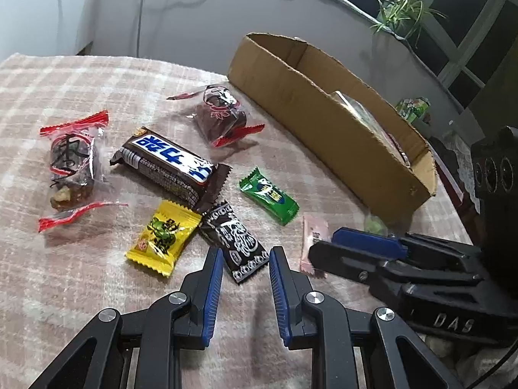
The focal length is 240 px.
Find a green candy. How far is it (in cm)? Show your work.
Location: (255, 186)
Endpoints: (246, 176), (292, 218)
Span in pixels = √((292 − 246)² + (218 − 176)²) = 62 px
Actual span ≈ 4.5 cm
Distance from the camera = focal length × actual span / span in pixels = 240 × 4.5 / 62 = 17.4 cm
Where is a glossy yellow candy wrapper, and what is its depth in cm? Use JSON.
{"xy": [158, 248], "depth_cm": 11.4}
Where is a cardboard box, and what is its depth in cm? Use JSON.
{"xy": [289, 77], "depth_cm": 19.5}
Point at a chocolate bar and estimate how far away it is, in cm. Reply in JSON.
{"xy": [187, 175], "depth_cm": 13.5}
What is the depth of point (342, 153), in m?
0.202
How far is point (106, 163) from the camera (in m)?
0.139
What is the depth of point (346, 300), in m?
0.143
